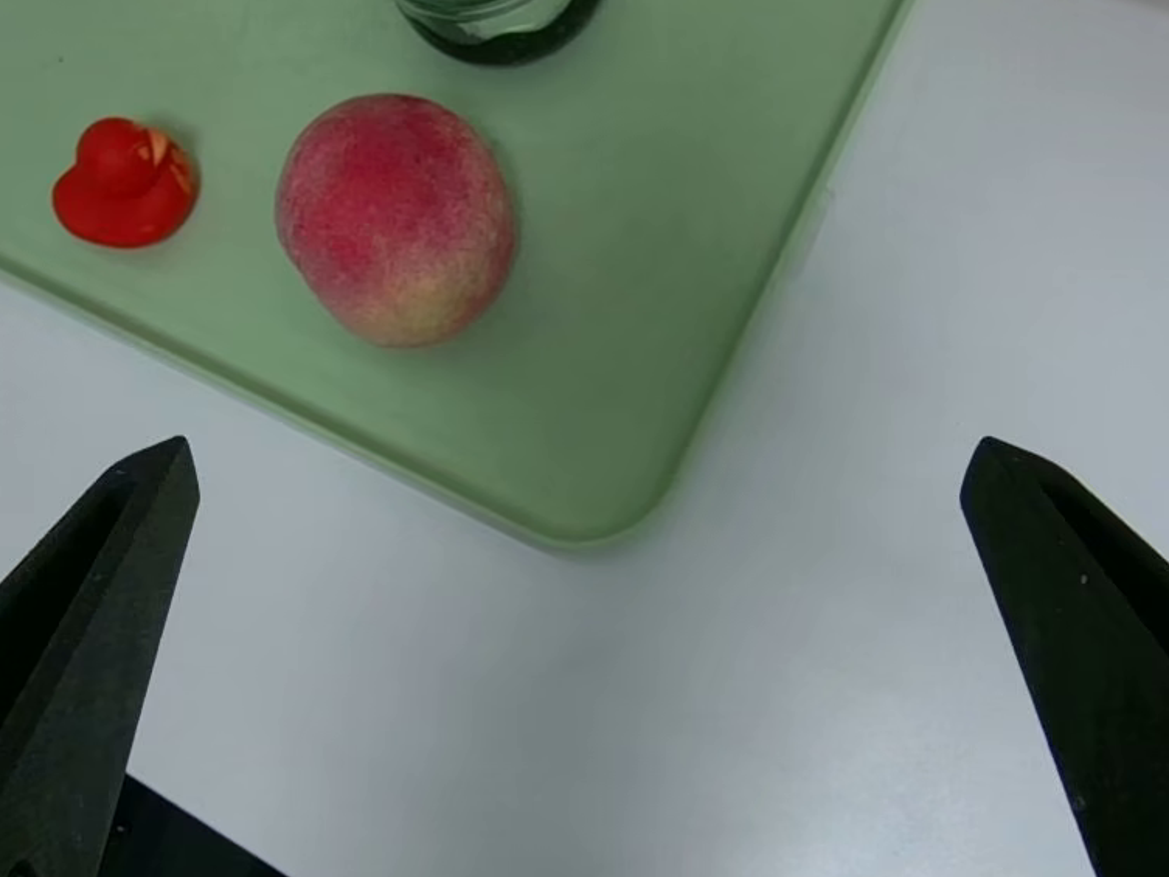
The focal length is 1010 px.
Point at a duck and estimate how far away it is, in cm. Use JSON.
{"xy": [124, 183], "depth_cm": 34.6}
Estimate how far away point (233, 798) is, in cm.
35.3
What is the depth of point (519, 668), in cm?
33.2
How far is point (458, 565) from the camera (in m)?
0.34
